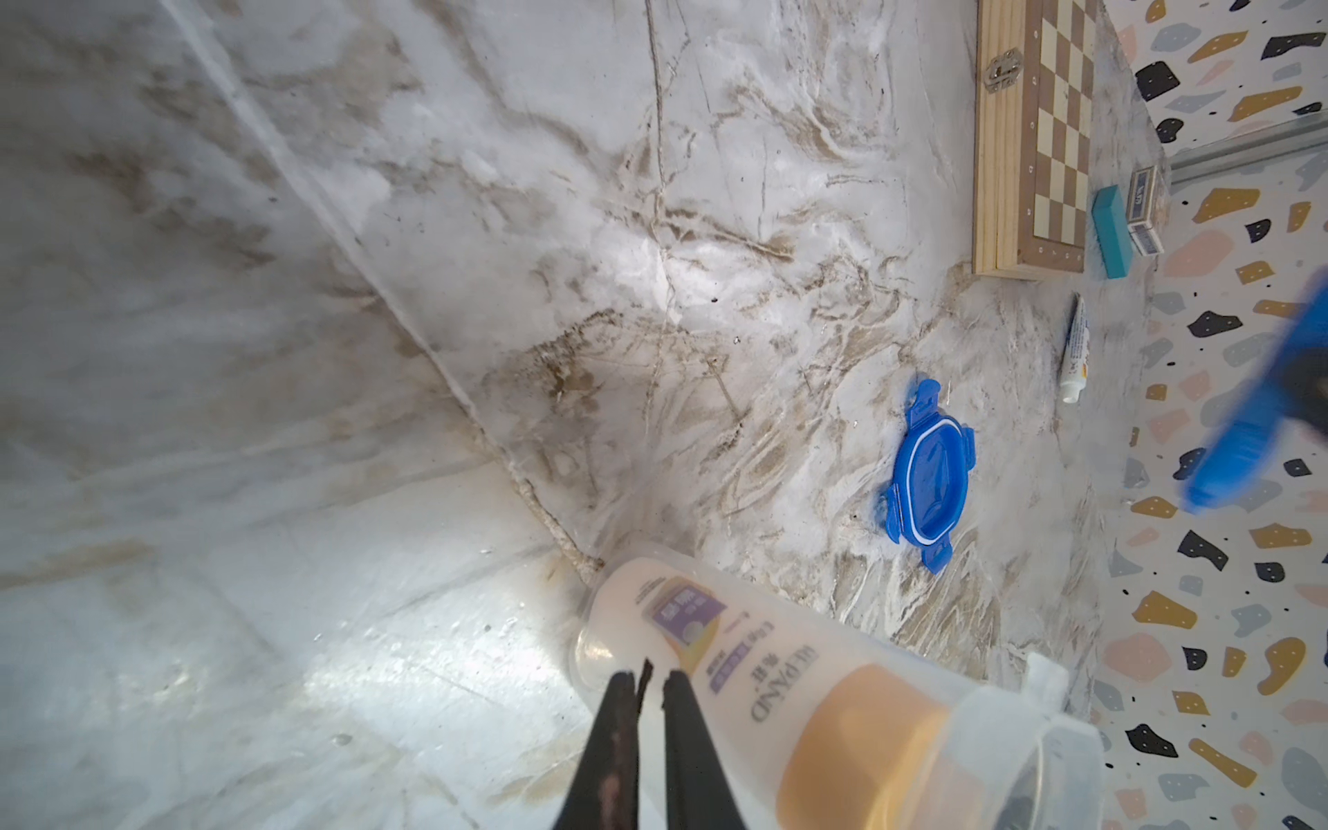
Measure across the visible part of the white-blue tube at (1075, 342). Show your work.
True size ≈ 10.4 cm
Opposite edges: (1071, 404), (1079, 296)
Size in pixels = sqrt((1079 - 1071)^2 + (404 - 296)^2) = 108 px
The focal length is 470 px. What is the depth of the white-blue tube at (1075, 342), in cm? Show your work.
Distance from the camera = focal length * true size / size in pixels = 470 * 10.4 / 108 = 45.3 cm
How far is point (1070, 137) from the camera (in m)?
0.344
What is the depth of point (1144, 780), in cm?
57.8
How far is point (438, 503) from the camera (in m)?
0.153
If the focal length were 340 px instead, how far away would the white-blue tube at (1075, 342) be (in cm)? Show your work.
Distance from the camera = focal length * true size / size in pixels = 340 * 10.4 / 108 = 32.7 cm
